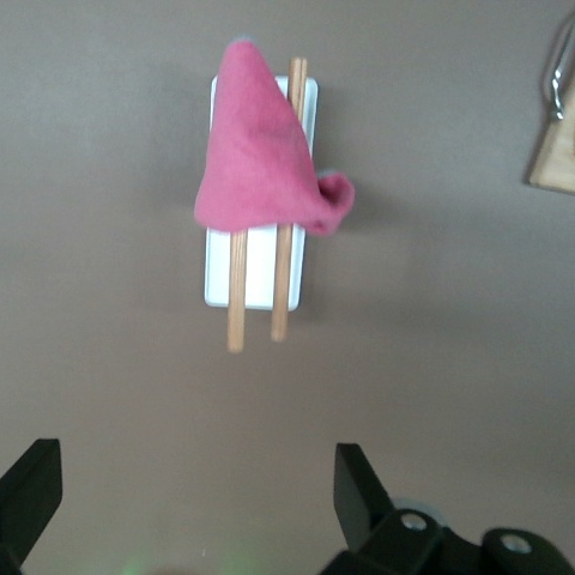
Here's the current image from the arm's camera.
the cloth at 260,156 left or right of hand:
right
gripper-frame in-plane end effector move to the tray at 258,256:
right 4.1 centimetres / up 7.1 centimetres
end effector to the tray at 258,256 axial:
35.1 centimetres
the cloth at 260,156 depth estimate:
34.2 centimetres
the cloth at 260,156 up/down from approach axis (gripper frame):
up 14.7 centimetres
